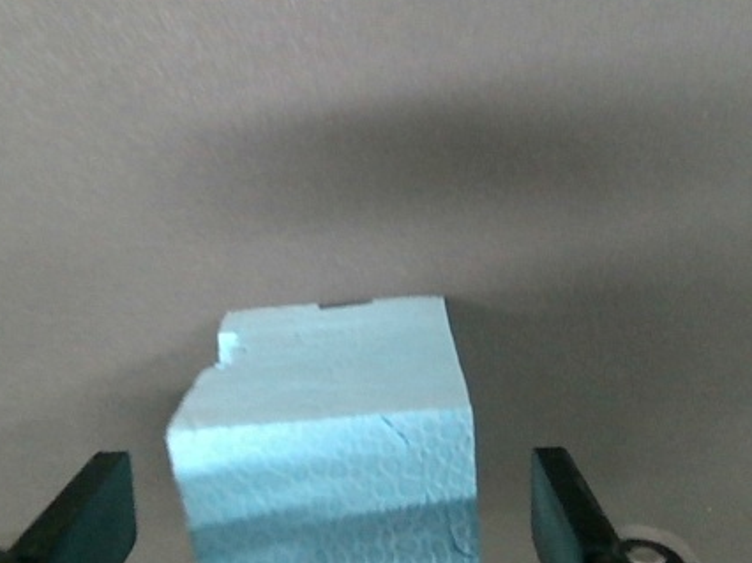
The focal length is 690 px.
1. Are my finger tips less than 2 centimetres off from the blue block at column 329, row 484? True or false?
False
